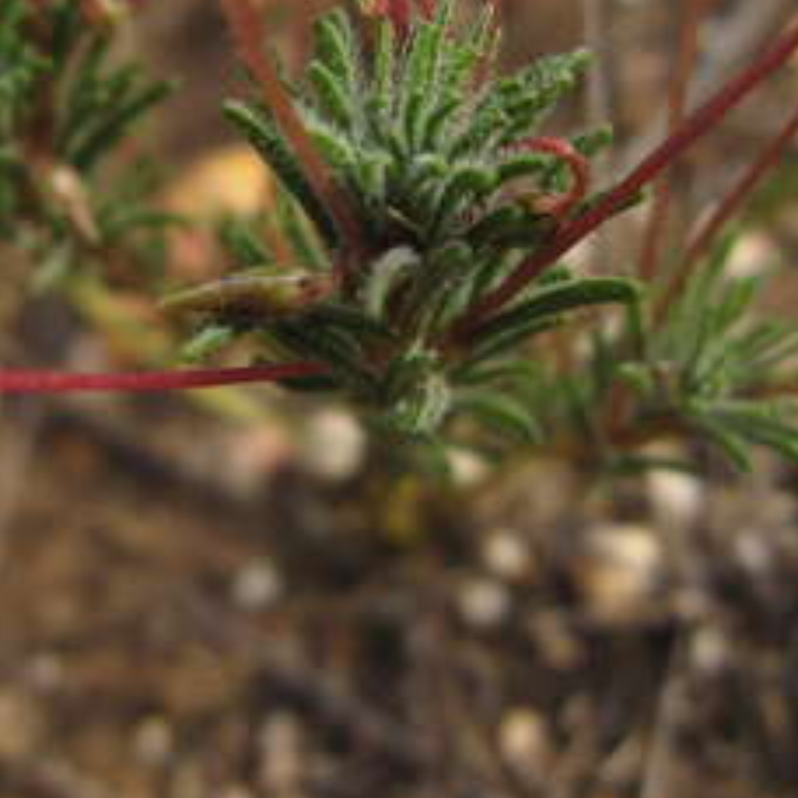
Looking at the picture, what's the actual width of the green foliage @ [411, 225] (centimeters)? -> approx. 2.0 centimeters
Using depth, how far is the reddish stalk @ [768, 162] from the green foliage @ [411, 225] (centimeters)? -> approx. 2.1 centimeters
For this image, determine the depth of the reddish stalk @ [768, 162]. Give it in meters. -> approx. 0.098 meters
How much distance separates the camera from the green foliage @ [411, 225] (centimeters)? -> approx. 9.0 centimeters
